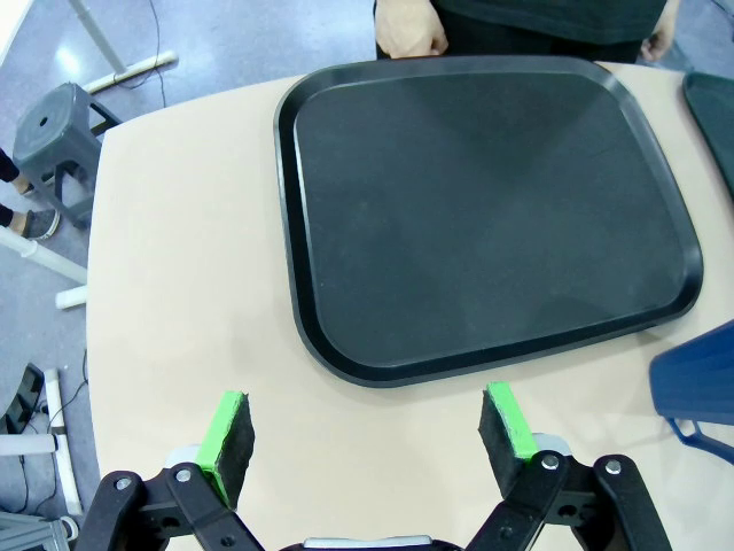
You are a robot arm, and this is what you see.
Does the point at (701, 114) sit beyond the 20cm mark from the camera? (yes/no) Yes.
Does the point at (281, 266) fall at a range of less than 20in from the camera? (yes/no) Yes.
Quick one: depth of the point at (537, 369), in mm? About 269mm.
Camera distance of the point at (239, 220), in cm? About 29.7cm.
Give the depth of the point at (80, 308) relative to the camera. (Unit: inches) About 44.8in.
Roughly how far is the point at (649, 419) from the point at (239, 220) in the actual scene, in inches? About 13.8in.
